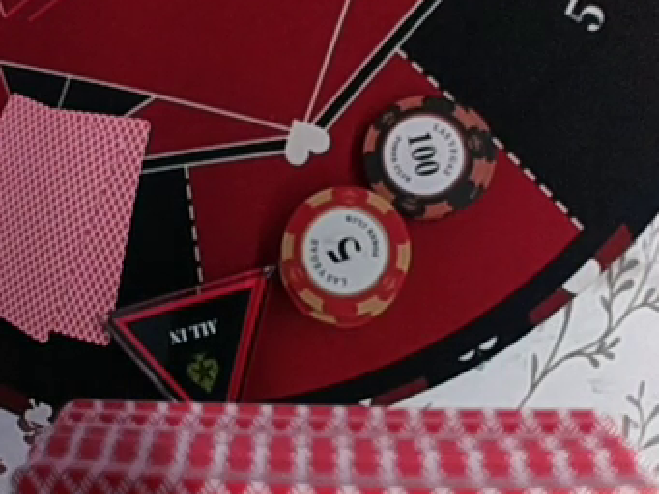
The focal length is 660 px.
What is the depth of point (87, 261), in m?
0.24
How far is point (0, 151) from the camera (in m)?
0.25
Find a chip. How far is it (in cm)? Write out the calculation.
Position in the image: (348, 240)
Edges: (345, 188), (345, 327)
Span in the image = 327 - 188 = 139 px
True span: about 4.3 cm
Distance = focal length * true span / span in the image = 660 * 4.3 / 139 = 20.4 cm
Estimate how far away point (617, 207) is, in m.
0.20
